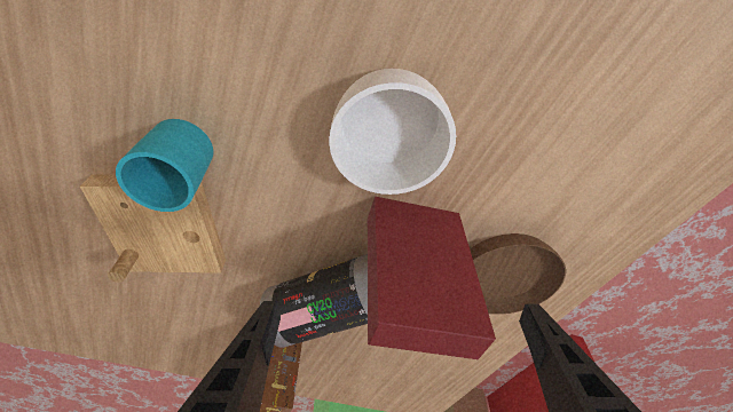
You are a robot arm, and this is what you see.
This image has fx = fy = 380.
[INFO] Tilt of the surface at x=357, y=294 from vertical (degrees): 46
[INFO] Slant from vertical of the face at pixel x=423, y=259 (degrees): 0
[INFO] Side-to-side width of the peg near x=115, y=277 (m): 0.014
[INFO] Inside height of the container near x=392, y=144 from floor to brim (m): 0.035
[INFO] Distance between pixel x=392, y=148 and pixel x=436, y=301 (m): 0.127
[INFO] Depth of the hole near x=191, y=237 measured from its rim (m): 0.008
